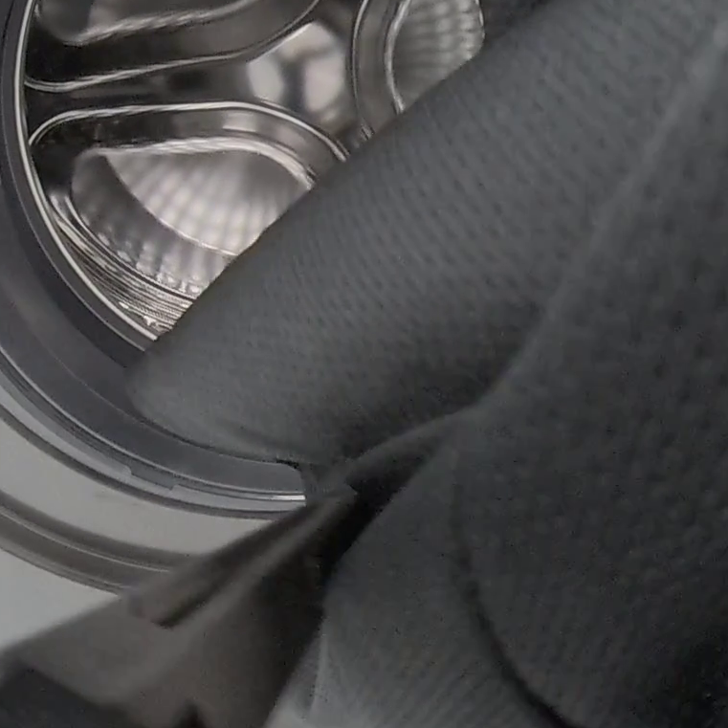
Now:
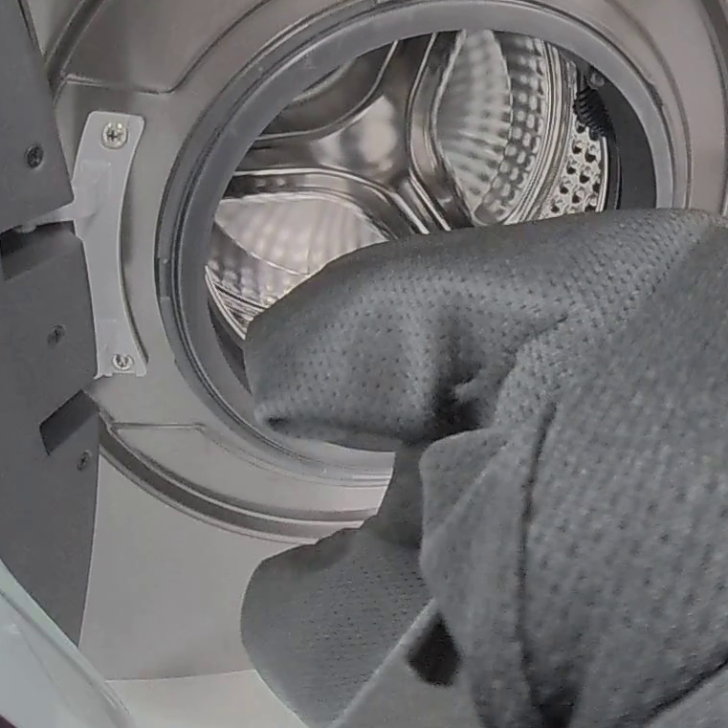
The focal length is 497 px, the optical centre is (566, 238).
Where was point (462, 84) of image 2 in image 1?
[426, 24]
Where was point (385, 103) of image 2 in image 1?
[330, 28]
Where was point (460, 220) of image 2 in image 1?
hidden
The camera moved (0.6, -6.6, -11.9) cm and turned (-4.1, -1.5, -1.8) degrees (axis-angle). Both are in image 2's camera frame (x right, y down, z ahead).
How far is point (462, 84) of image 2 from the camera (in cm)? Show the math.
Same point in image 1: (426, 24)
Lens distortion: too large to triangulate
Depth ≈ 55.3 cm
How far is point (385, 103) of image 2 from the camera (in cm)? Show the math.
Same point in image 1: (330, 28)
Lens distortion: too large to triangulate
Depth ≈ 47.0 cm
